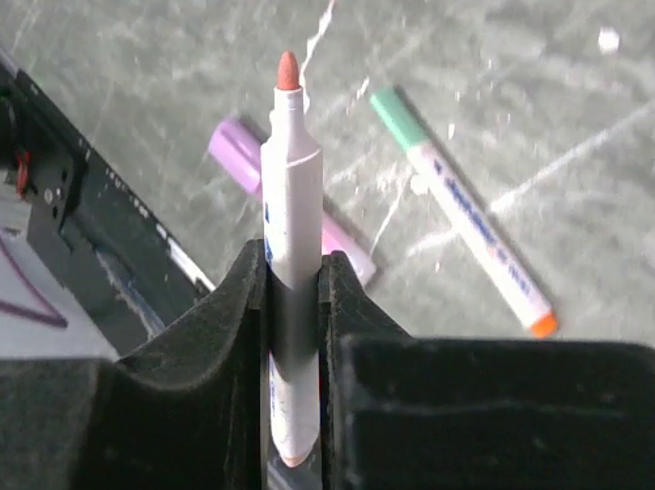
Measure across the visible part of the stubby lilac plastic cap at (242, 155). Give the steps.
Real size ≈ 2.2 cm
Edge pixels: (227, 170), (258, 142)
Apparent size = √((258 − 227)² + (170 − 142)²) = 42 px
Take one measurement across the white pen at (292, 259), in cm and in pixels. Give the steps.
Real size ≈ 1.2 cm
Edge pixels: (267, 259), (320, 259)
Apparent size = 320 − 267 = 53 px
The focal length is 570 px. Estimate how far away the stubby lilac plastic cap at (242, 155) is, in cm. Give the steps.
Depth = focal length × real size ÷ apparent size = 570 × 2.2 ÷ 42 = 29.9 cm
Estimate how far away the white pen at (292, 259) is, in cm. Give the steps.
Depth = focal length × real size ÷ apparent size = 570 × 1.2 ÷ 53 = 12.9 cm
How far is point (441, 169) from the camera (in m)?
0.242
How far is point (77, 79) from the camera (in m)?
0.409
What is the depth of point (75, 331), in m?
0.456
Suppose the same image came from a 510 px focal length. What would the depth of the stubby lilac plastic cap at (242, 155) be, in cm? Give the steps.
Depth = focal length × real size ÷ apparent size = 510 × 2.2 ÷ 42 = 26.7 cm
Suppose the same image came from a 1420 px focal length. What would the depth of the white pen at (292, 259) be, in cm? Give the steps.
Depth = focal length × real size ÷ apparent size = 1420 × 1.2 ÷ 53 = 32.2 cm
